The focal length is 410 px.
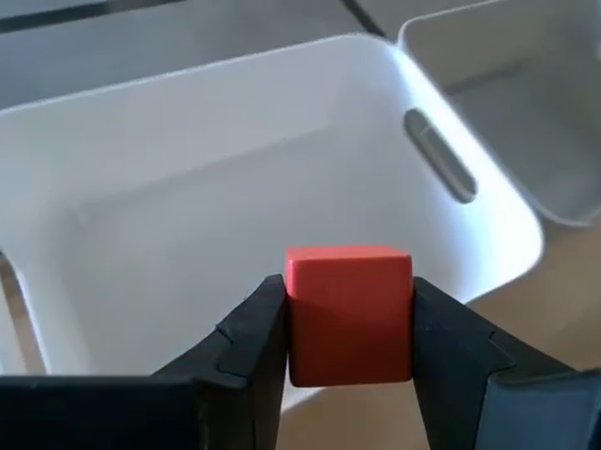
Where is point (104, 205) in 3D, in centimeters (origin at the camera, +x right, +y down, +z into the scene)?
(-10.0, -1.0, 20.9)

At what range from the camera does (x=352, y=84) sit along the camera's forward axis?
22.3 cm

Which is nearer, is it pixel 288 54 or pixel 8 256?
pixel 8 256

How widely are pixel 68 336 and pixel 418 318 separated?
165 millimetres

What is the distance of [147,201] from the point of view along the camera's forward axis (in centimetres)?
22.1

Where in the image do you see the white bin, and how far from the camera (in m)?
(219, 188), 0.235 m

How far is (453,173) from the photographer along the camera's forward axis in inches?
7.83

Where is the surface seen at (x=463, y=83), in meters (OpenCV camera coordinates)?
(0.126, -0.109, 0.309)

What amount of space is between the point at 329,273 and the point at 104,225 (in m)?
0.161

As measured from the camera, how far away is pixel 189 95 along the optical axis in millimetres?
183

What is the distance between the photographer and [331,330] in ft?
0.303

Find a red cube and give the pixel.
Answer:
(349,311)

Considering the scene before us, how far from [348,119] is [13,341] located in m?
0.194

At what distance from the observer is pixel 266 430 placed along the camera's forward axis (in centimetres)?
7.7

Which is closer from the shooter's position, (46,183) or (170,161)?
(46,183)

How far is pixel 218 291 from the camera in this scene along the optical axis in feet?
0.689

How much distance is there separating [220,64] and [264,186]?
0.081 m

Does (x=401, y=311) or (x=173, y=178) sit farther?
(x=173, y=178)

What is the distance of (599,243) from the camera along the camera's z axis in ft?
0.897
